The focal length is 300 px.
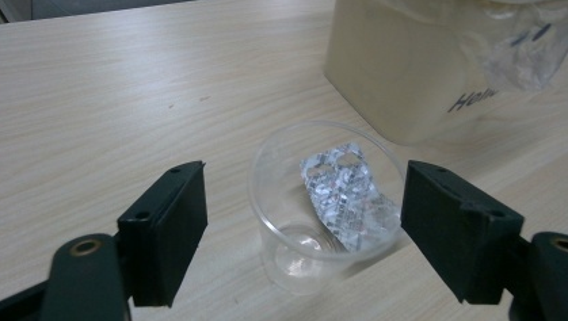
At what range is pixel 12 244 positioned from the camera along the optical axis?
187 millimetres

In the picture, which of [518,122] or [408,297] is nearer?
[408,297]

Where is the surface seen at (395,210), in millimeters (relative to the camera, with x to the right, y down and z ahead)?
(88, 39, 231)

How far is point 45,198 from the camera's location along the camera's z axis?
208mm

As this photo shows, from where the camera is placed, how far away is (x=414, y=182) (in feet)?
0.307

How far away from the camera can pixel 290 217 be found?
219 millimetres

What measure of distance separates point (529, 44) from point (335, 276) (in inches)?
8.27

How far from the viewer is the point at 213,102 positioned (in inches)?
11.28

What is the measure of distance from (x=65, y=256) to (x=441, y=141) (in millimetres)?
303

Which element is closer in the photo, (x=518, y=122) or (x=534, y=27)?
(x=534, y=27)

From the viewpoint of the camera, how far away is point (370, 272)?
0.200 metres

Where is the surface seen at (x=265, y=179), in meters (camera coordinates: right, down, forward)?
(-0.015, 0.015, 0.238)

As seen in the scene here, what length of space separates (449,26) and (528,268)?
0.174 m

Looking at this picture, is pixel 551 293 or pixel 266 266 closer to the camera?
pixel 551 293

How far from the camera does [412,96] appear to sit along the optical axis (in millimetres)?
235

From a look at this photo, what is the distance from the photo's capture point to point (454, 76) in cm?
21.2

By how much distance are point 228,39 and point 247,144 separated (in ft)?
0.556
